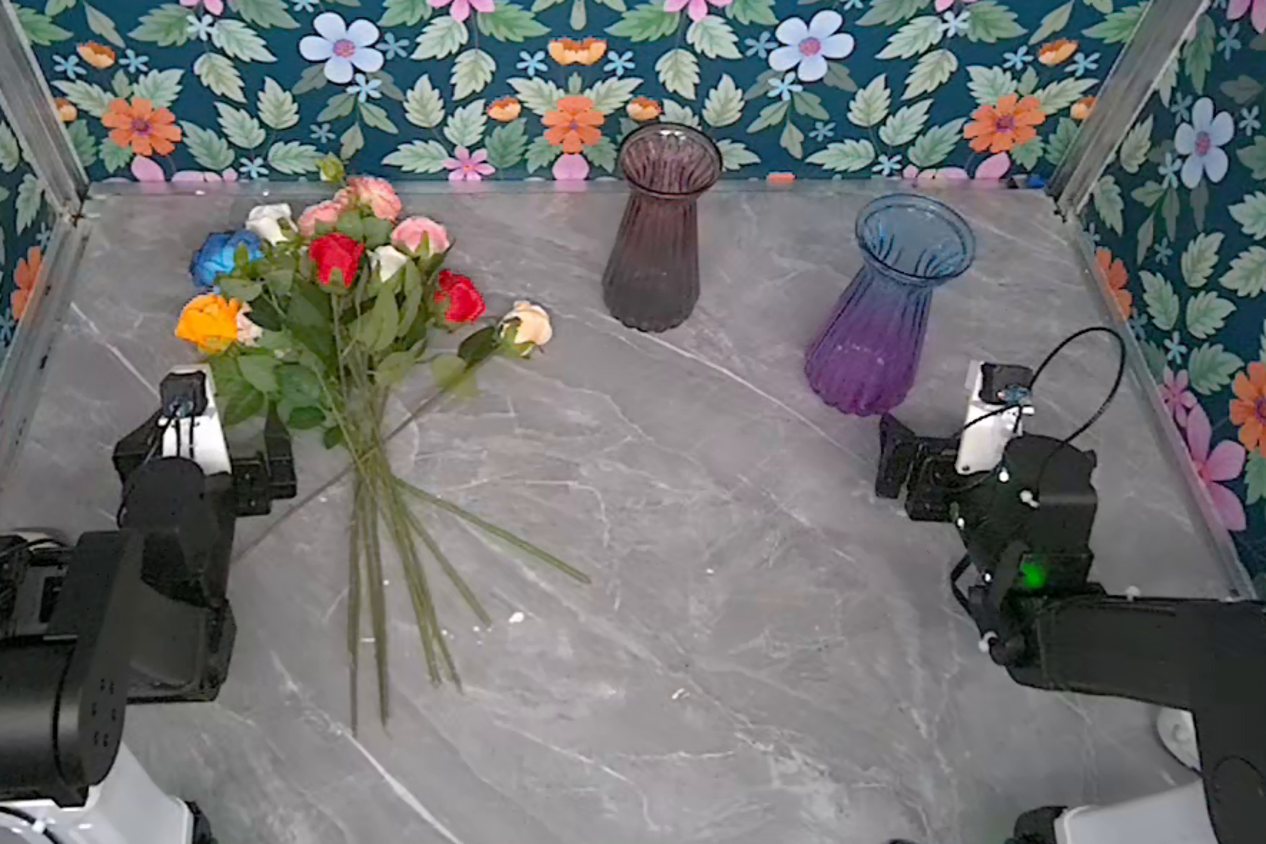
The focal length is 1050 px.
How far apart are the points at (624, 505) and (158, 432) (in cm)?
42.5
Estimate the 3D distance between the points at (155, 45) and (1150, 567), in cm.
109.5
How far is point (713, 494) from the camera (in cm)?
97.9
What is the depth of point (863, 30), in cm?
110.2
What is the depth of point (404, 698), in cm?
86.2
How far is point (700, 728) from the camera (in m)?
0.85
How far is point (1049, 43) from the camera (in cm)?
111.0
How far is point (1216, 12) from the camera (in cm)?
102.1
